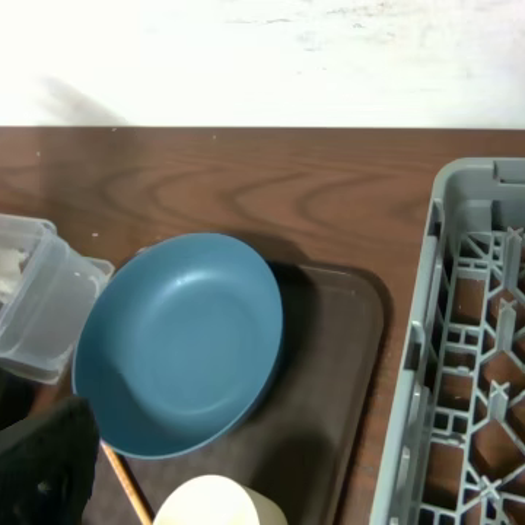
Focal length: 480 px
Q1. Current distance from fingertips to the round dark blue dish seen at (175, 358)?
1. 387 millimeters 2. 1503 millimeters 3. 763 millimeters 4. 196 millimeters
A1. 1

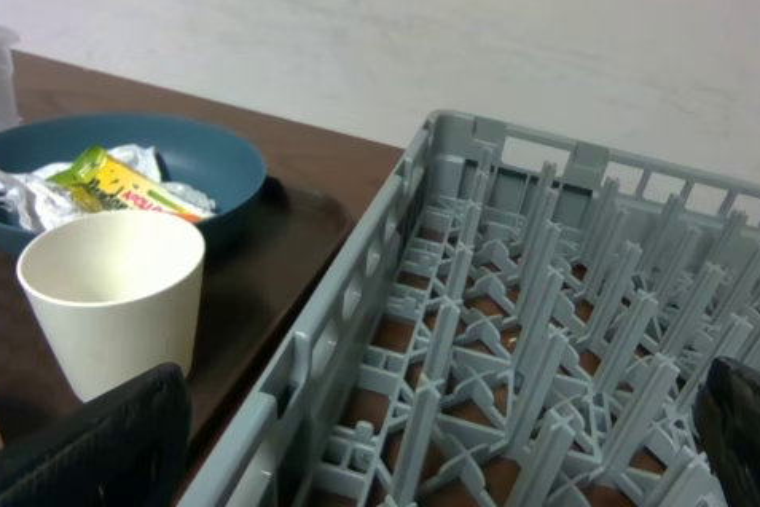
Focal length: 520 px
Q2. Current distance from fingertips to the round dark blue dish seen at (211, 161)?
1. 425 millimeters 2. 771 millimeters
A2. 1

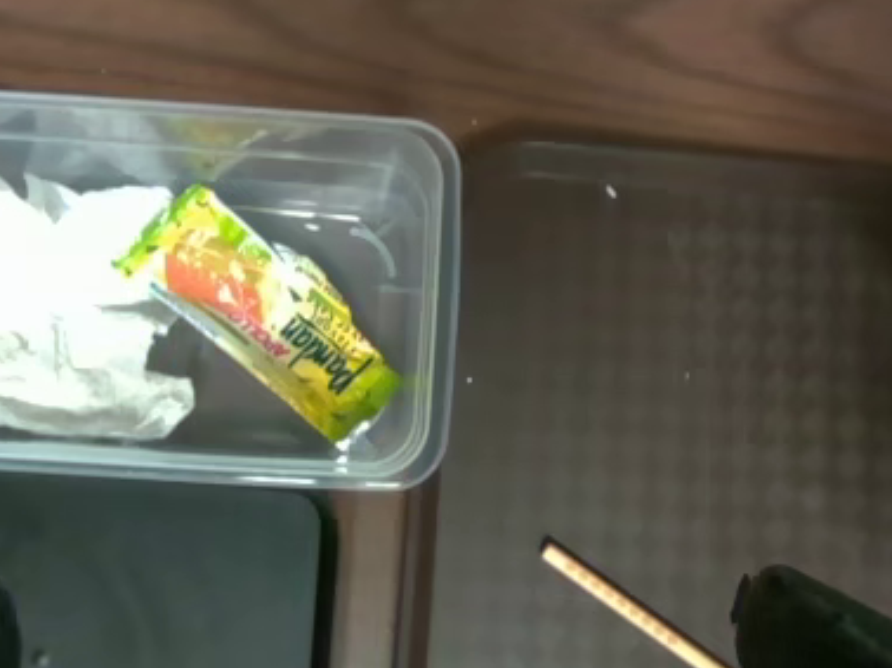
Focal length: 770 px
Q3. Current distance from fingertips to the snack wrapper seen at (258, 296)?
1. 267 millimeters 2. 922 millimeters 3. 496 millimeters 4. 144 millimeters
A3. 1

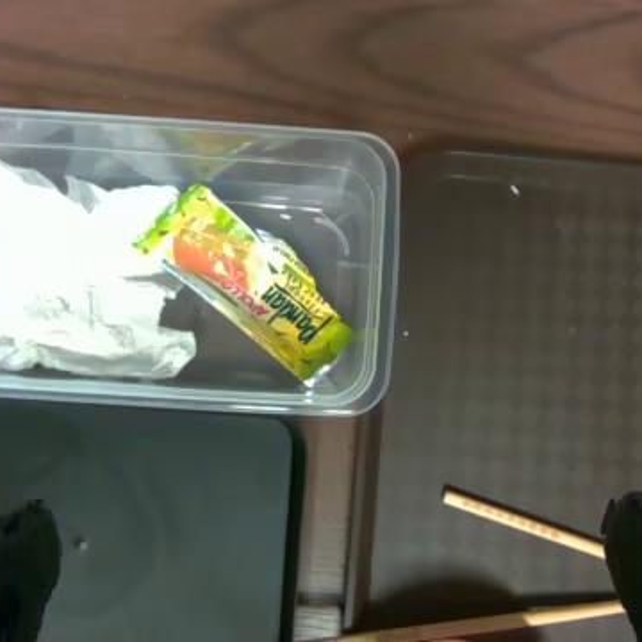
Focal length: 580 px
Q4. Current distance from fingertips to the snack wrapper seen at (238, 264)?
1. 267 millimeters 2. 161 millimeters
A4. 1

